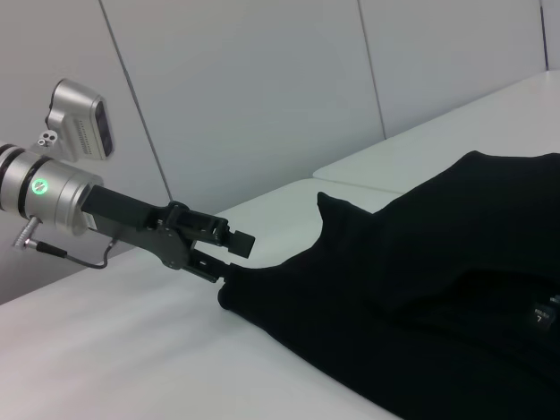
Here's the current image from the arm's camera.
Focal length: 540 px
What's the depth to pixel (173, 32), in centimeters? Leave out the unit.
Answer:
79.4
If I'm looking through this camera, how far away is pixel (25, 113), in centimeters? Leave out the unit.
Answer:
74.2
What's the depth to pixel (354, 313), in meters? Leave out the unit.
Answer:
0.429
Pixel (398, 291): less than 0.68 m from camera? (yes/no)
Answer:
yes
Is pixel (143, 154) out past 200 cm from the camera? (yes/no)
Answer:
no
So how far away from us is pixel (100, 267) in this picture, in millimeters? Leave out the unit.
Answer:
718
